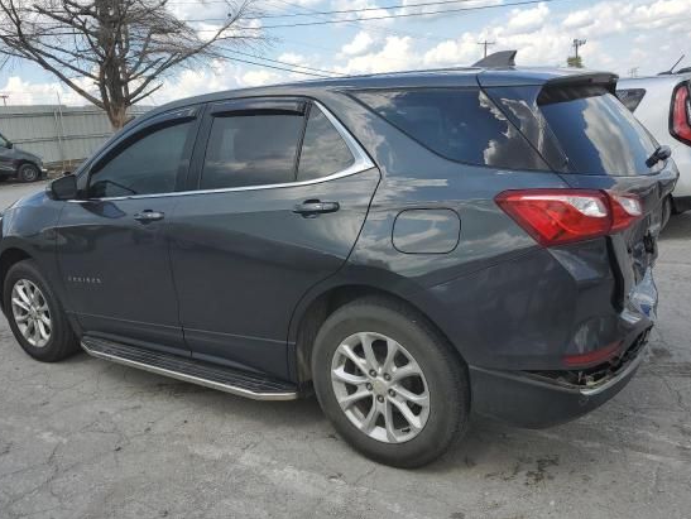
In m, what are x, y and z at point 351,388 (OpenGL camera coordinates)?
(0.03, -0.59, -3.03)

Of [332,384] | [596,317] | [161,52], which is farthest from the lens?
[161,52]

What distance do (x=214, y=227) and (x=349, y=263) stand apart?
828mm

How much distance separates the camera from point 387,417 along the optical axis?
9.65ft

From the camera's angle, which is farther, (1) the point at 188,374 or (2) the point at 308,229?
(1) the point at 188,374

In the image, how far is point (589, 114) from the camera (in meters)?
2.97

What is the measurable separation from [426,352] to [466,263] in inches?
16.4

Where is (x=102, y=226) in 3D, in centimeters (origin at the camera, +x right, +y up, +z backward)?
(-141, 19, -385)

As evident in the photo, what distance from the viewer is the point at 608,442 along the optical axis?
314 centimetres

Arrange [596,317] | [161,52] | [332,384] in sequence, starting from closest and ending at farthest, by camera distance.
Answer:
[596,317], [332,384], [161,52]

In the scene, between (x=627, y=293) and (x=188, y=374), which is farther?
(x=188, y=374)

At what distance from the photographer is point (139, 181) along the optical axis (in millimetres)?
3790

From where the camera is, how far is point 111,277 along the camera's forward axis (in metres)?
3.86

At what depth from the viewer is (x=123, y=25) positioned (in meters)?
27.1

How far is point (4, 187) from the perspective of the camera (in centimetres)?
2054

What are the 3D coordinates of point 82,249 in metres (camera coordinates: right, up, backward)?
(-1.59, 0.06, -4.00)

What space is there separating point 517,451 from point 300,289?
1.26 metres

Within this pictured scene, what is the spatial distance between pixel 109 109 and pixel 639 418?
2891cm

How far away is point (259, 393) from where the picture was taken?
3231 millimetres

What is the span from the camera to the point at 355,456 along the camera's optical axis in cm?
313

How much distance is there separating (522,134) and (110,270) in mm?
2449

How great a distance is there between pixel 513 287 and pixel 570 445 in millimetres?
1057

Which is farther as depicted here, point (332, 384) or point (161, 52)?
point (161, 52)
